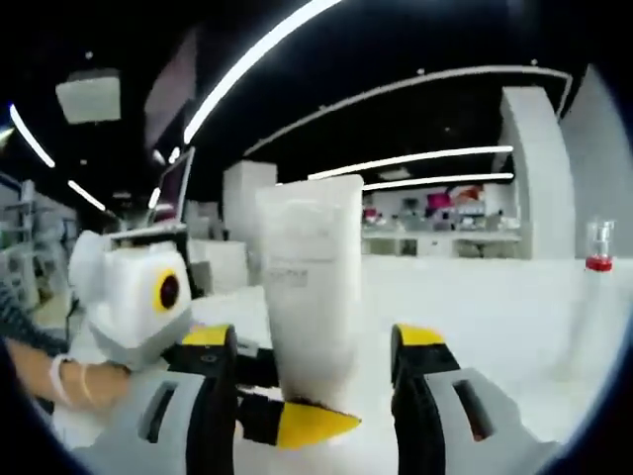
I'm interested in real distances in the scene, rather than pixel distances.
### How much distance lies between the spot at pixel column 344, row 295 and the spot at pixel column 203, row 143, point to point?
About 4895 millimetres

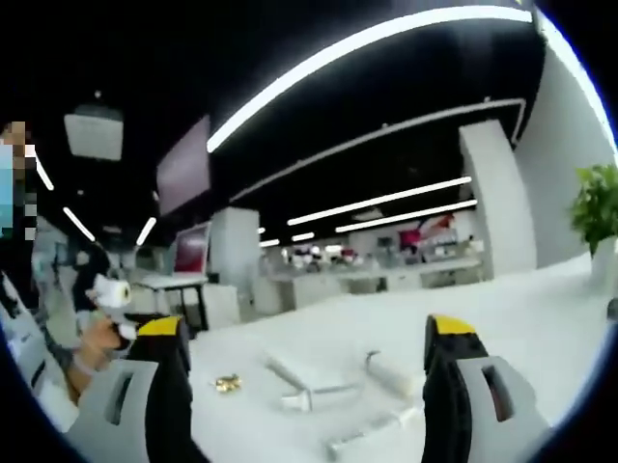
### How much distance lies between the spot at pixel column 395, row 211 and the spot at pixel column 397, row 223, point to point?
About 350 millimetres

